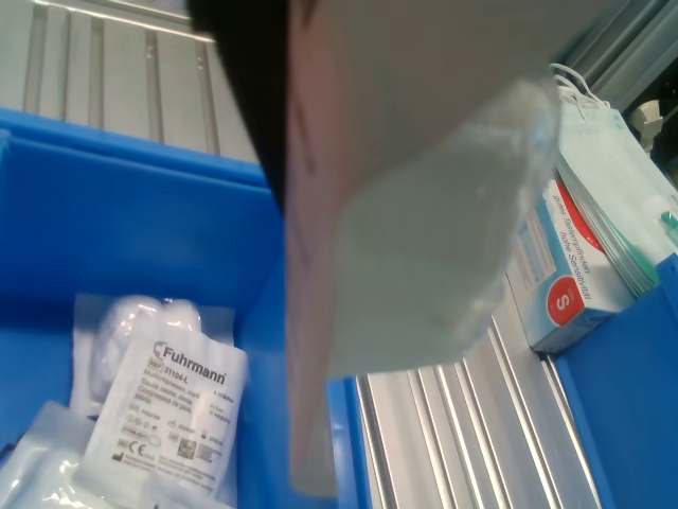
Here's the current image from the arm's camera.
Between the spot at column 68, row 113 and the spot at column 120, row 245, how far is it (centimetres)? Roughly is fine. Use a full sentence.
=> The vector from the spot at column 120, row 245 to the spot at column 68, row 113 has a length of 16 centimeters.
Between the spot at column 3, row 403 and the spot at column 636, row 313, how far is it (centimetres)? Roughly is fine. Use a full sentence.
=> The vector from the spot at column 636, row 313 to the spot at column 3, row 403 has a length of 38 centimeters.
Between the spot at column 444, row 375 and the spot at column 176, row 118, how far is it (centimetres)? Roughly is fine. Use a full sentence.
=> The vector from the spot at column 176, row 118 to the spot at column 444, row 375 has a length of 27 centimeters.
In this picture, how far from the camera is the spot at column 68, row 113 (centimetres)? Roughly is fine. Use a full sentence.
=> From where the picture was taken, the spot at column 68, row 113 is about 43 centimeters away.
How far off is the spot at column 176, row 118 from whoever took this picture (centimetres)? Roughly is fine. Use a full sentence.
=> The distance between the lens and the spot at column 176, row 118 is 47 centimeters.
